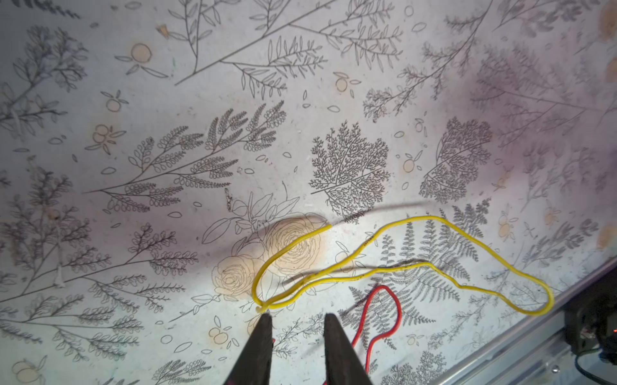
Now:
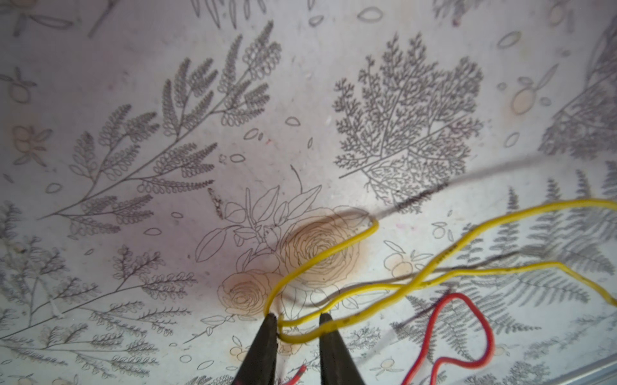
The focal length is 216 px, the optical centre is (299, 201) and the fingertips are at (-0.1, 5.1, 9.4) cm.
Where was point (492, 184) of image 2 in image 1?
[397, 210]
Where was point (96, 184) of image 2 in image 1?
[144, 173]
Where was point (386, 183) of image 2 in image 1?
[338, 201]
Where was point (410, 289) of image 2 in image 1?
[352, 280]
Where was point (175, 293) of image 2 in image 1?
[177, 269]
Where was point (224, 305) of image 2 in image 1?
[214, 284]
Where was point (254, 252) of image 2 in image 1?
[247, 239]
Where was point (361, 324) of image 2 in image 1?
[317, 310]
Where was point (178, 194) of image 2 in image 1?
[203, 189]
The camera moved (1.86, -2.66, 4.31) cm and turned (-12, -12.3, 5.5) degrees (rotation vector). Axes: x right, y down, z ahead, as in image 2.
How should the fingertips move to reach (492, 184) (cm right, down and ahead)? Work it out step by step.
In image 1: (397, 210)
Lens distortion: small
With the camera's turn undone = (397, 210) rotated by (12, 12.3, -5.5) degrees = (461, 149)
Parallax in y = 149 − 184 = -35 px
Pixels from centre = 149 − 201 = -52 px
Depth = (focal length × move down − pixels from centre × move ahead) ÷ parallax = (216 × (-2.66) − (-52) × 4.31) ÷ (-35) = (-574.56 − (-224.12)) ÷ (-35) = -350.44 ÷ (-35) = 10.0 cm
Right of the camera = (x − centre x) × depth ÷ focal length = (492 − 299) × 10.0 ÷ 216 = 8.9 cm
Down from the camera = (y − centre y) × depth ÷ focal length = (184 − 201) × 10.0 ÷ 216 = -0.8 cm
Offset = (right, down, depth) − fingertips = (8.9, -0.8, 10.0) − (-0.1, 5.1, 9.4) = (9.0, -5.9, 0.6) cm
Between the fingers? no
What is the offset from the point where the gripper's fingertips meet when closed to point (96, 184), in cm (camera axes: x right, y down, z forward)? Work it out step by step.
In image 1: (144, 173)
Lens distortion: small
With the camera's turn undone = (144, 173) rotated by (12, 12.3, -5.5) degrees = (197, 143)
Parallax in x = 197 − 96 = 101 px
Pixels from centre = 197 − 299 = -102 px
Depth = (focal length × move right − pixels from centre × move ahead) ÷ parallax = (216 × 1.86 − (-102) × 4.31) ÷ 101 = (401.76 − (-439.62)) ÷ 101 = 841.38 ÷ 101 = 8.3 cm
Right of the camera = (x − centre x) × depth ÷ focal length = (96 − 299) × 8.3 ÷ 216 = -7.8 cm
Down from the camera = (y − centre y) × depth ÷ focal length = (184 − 201) × 8.3 ÷ 216 = -0.7 cm
Offset = (right, down, depth) − fingertips = (-7.8, -0.7, 8.3) − (-0.1, 5.1, 9.4) = (-7.7, -5.8, -1.1) cm
Between the fingers? no
